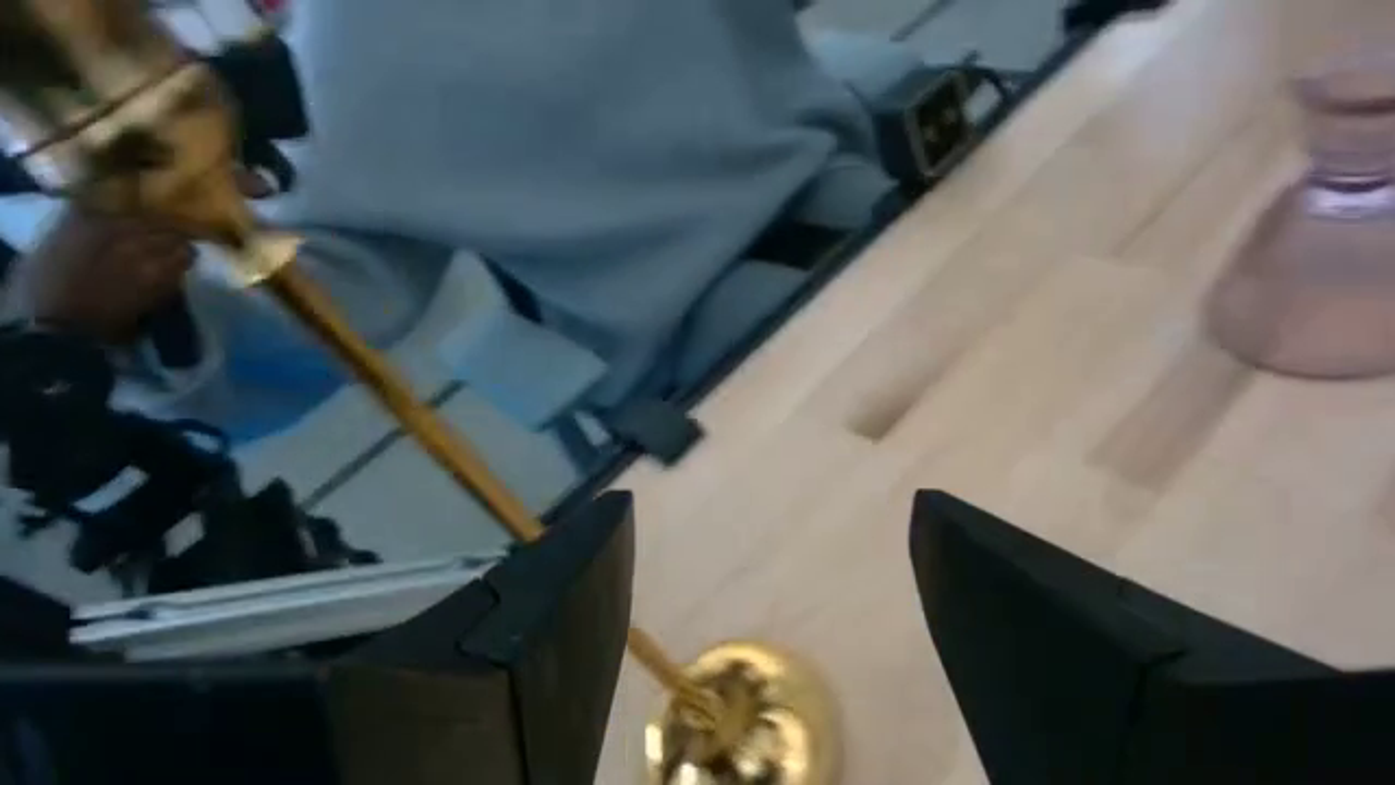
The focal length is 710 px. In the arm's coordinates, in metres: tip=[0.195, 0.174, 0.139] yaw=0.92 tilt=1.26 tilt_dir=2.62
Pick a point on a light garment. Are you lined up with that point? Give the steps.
Light garment: pixel (565, 131)
Spot straight below the gripper: below the picture
Offset right in the picture ≈ -0.107 m
Offset up in the picture ≈ 0.345 m
Picture right, in the arm's axes = (cos(yaw), sin(yaw)) = (cos(0.92), sin(0.92)) = (0.606, 0.796)
Picture up, in the arm's axes = (-sin(yaw), cos(yaw)) = (-0.796, 0.606)
Move = offset right × picture right + offset up × picture up = -0.107 × (0.606, 0.796) + 0.345 × (-0.796, 0.606) = (-0.339, 0.124) m
Target = tip + move = (0.195, 0.174) + (-0.339, 0.124) = (-0.144, 0.298) m
Distance to move = √((-0.339)² + 0.124²) = 0.361 m
Lined up (within 0.02 m)? 0.361 ≥ 0.02, so no
